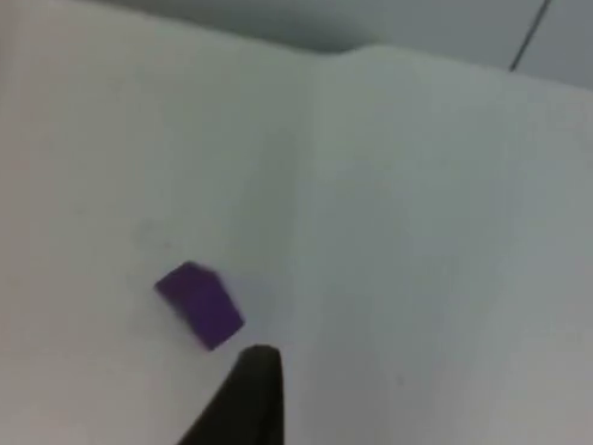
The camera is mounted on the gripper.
[request] Check whether the camera can see a purple block. Answer yes or no.
[reply] Yes
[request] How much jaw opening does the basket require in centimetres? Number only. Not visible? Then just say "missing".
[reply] missing
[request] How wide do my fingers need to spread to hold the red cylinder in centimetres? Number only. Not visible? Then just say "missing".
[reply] missing
